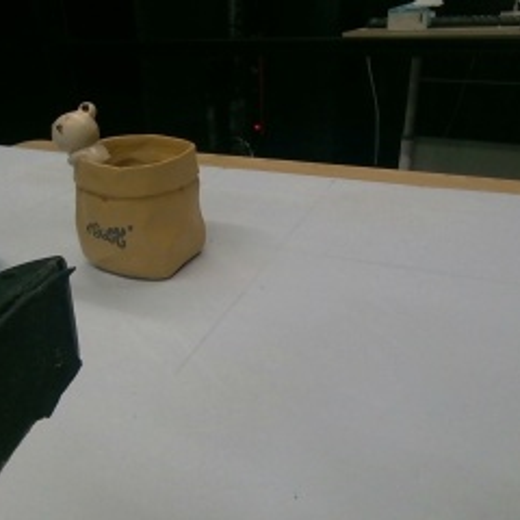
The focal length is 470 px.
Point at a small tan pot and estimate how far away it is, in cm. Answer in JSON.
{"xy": [139, 224], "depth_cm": 28.3}
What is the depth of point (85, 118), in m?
0.278
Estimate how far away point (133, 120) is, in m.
1.502
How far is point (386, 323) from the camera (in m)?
0.255
